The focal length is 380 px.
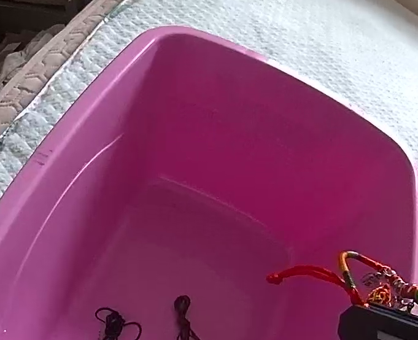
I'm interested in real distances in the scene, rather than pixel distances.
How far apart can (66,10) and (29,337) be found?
71.5cm

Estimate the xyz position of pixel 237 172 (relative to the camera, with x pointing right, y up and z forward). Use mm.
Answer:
(29, -2, 387)

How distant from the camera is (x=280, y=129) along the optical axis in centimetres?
33.2

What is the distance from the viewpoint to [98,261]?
13.71 inches

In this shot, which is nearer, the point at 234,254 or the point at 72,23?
the point at 234,254

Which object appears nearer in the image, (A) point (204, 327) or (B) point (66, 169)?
(B) point (66, 169)

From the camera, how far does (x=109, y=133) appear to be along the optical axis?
0.27 m

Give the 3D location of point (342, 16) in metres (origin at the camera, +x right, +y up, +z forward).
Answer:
(0.328, 0.375, 0.812)

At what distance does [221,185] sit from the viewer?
1.338ft

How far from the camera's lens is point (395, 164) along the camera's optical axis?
29.4 centimetres

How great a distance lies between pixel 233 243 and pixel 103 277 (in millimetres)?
144

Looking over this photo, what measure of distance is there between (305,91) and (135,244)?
221 mm

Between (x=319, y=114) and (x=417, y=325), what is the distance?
22.0 centimetres

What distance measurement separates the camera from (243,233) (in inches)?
16.26

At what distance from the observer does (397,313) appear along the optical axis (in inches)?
5.08

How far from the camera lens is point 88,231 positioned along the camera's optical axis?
303mm

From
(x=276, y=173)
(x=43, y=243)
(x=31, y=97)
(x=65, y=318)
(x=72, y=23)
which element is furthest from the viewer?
(x=72, y=23)
